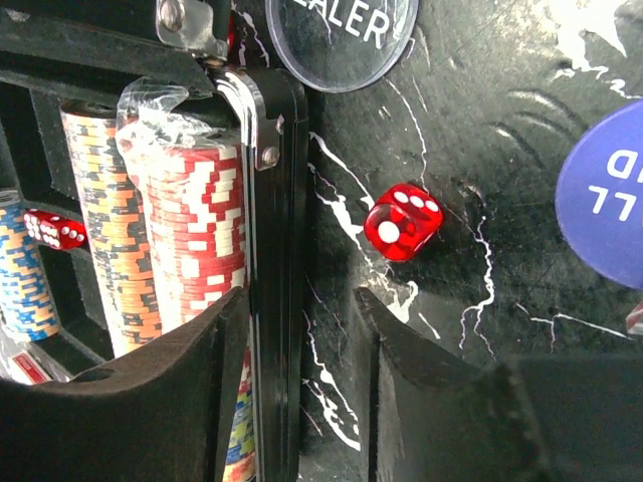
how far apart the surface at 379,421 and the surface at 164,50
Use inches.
4.4 inches
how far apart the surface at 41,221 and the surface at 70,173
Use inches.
1.4 inches
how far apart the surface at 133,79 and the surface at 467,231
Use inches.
4.7 inches
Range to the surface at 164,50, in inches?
4.8 inches
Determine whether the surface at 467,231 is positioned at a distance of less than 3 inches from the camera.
No
